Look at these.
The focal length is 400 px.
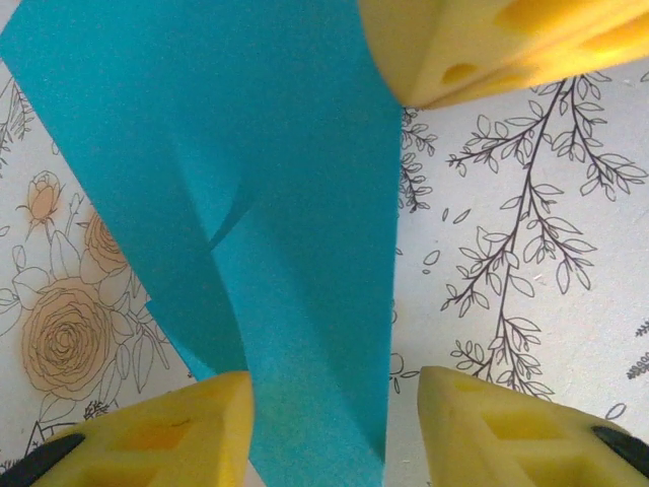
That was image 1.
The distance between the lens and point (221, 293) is 123 mm.
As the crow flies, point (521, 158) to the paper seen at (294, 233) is 67 mm.
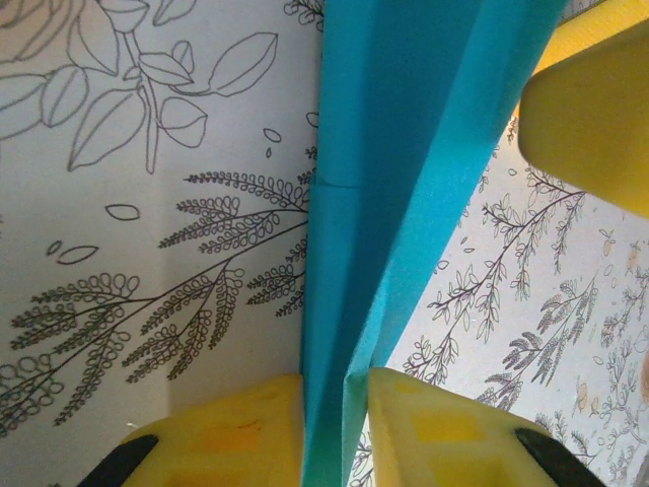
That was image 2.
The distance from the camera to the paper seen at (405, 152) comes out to 97 mm.
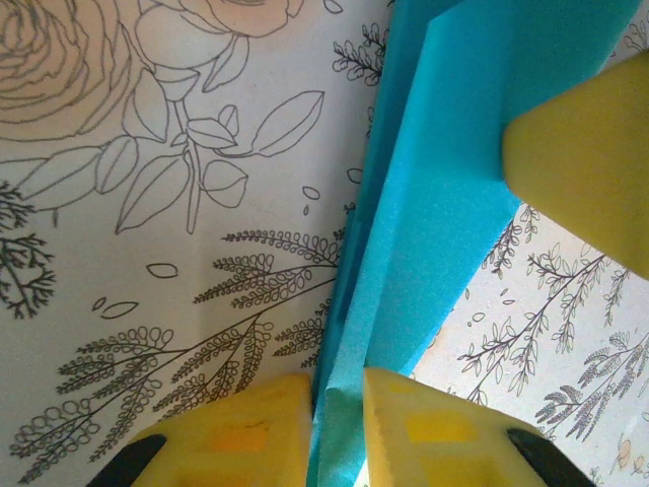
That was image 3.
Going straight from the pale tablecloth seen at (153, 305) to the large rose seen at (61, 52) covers 46 mm.
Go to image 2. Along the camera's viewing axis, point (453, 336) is 130 mm out.
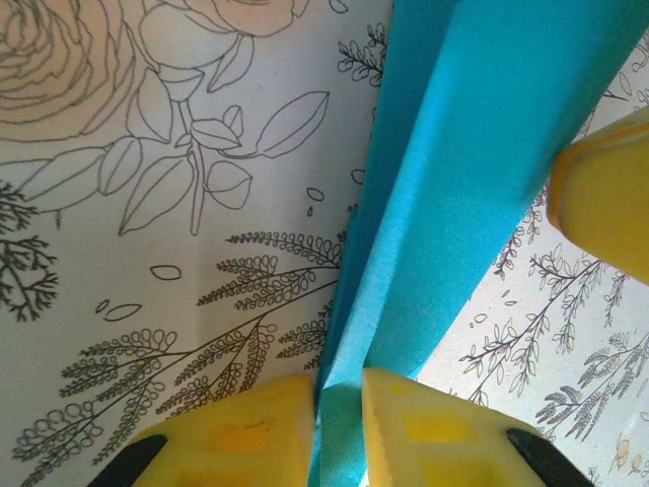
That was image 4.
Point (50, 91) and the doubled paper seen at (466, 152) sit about 82 mm from each other.
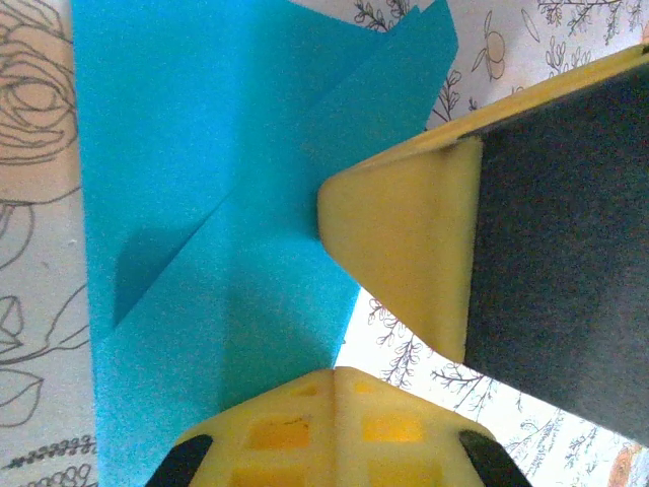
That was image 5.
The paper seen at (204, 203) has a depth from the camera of 72 mm.
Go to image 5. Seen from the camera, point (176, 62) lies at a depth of 66 mm.
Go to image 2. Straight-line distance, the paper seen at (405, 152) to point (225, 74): 45 mm.
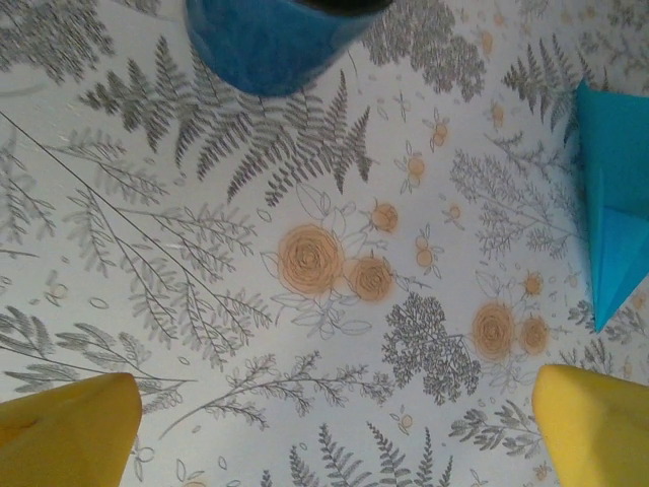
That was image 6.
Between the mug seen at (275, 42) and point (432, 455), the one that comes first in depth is the mug seen at (275, 42).
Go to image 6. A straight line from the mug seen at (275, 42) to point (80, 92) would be 97 mm long.
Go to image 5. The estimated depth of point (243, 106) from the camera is 74 mm.
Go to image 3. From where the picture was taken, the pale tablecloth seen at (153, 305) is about 75 mm away.
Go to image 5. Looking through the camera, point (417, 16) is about 98 mm away.
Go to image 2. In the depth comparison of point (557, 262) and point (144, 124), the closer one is point (144, 124).
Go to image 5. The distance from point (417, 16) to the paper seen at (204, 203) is 72 mm.
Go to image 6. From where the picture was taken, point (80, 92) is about 185 mm away.
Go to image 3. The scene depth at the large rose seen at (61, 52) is 64 mm.
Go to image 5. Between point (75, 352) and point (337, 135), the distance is 64 mm.
